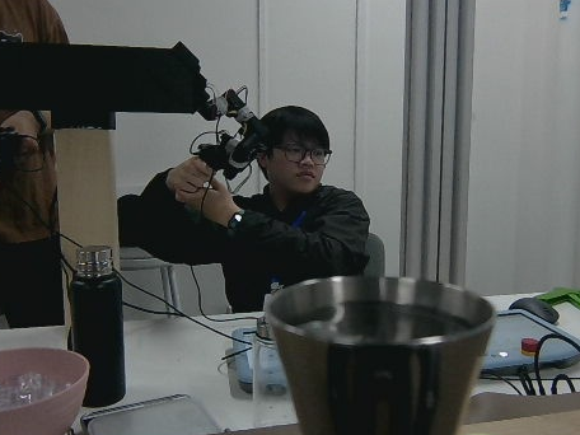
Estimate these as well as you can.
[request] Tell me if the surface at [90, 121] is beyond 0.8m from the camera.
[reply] Yes
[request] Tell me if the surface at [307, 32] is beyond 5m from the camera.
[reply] No
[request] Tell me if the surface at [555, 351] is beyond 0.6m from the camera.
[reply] Yes
